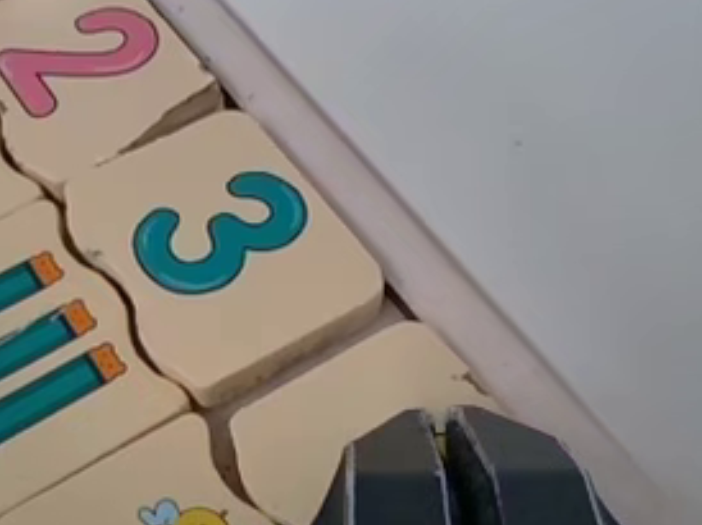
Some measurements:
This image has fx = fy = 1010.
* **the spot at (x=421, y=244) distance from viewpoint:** 4.8 in
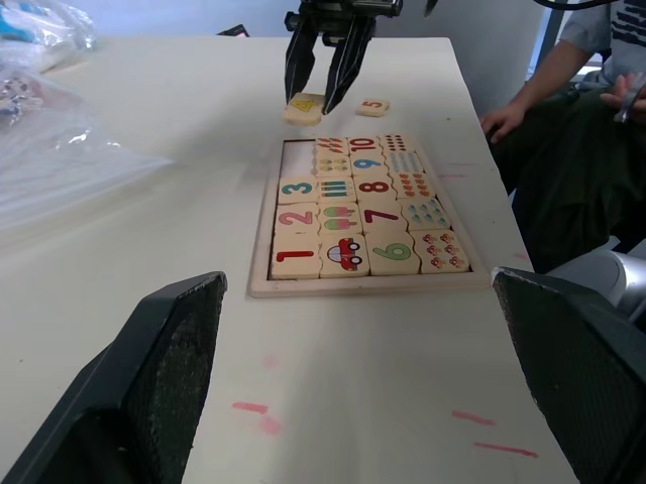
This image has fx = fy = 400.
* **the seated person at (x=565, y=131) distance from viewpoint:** 34.0 in
